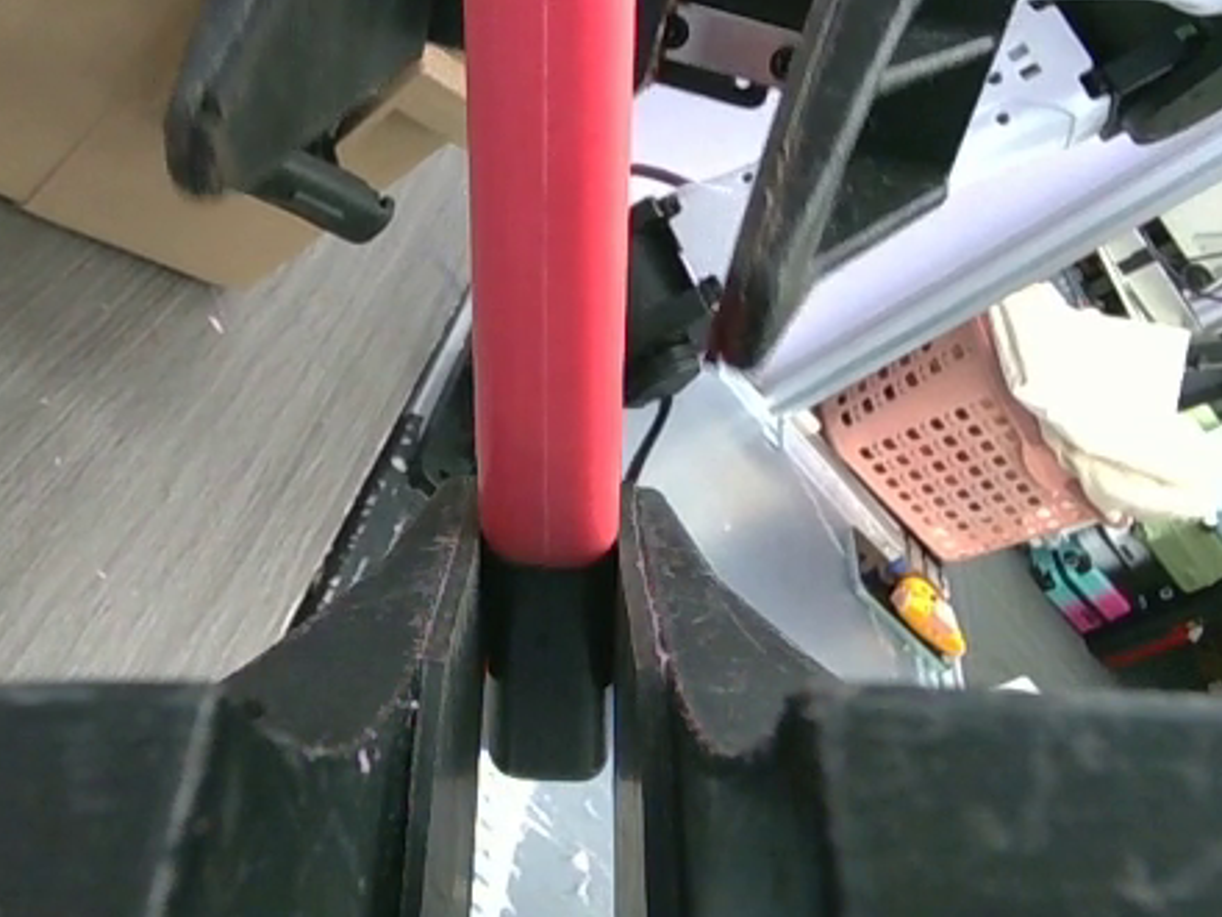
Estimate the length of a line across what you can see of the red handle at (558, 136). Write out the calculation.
Physical size ≈ 1.4 cm
Endpoints: (470, 136), (629, 136)
Apparent size = 629 - 470 = 159 px
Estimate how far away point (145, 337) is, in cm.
44.2
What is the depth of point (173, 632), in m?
0.39
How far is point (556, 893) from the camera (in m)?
0.46
